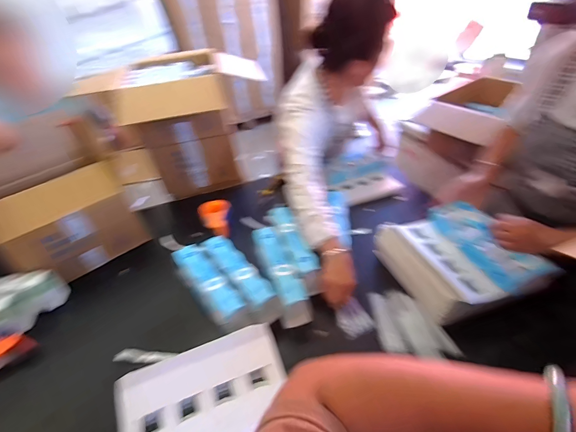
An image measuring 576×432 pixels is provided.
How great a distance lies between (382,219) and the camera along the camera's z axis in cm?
105.6

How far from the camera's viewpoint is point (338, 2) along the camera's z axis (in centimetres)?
77.1

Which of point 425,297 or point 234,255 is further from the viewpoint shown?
point 234,255

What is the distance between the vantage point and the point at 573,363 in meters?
0.661

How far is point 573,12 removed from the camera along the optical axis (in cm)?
47.7

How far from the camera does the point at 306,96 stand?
905mm

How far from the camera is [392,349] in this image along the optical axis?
67.4 centimetres

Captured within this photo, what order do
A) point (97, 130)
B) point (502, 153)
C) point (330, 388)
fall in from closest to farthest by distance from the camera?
point (330, 388)
point (502, 153)
point (97, 130)

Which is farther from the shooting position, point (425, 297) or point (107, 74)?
point (107, 74)

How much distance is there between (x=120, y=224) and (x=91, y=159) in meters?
0.271

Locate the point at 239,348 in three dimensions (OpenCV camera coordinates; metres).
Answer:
(-0.096, 0.260, 0.598)

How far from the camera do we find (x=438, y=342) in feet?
2.203

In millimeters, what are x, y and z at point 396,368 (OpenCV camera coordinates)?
(92, 130, 260)

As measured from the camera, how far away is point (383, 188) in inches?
43.66

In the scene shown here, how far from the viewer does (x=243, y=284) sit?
0.729 metres

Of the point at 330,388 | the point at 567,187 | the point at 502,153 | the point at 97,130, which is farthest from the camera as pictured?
the point at 97,130

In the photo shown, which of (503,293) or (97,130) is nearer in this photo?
(503,293)

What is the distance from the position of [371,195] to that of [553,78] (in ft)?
1.848

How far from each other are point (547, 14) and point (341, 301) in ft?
2.127

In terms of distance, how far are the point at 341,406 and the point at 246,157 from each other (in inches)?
98.91

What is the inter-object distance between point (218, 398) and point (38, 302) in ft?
1.923

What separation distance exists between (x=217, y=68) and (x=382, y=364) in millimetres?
1091

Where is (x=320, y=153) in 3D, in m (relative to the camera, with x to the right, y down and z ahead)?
(0.093, -0.180, 0.888)
